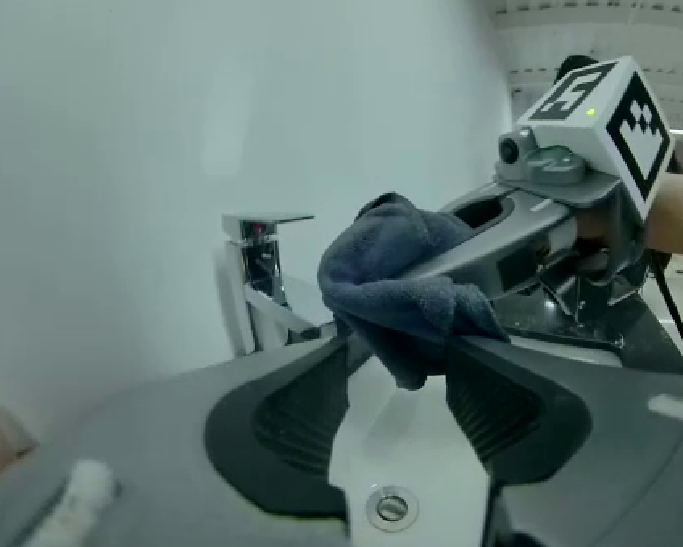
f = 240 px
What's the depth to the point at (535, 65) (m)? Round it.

Depth: 1.94m.

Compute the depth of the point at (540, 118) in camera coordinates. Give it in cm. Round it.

Somewhere near 10cm.

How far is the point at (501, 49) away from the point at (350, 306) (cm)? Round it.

It's about 366cm.

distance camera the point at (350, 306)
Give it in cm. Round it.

The depth is 10cm.

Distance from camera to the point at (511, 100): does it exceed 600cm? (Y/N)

N.

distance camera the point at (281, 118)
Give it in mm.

279mm from the camera.

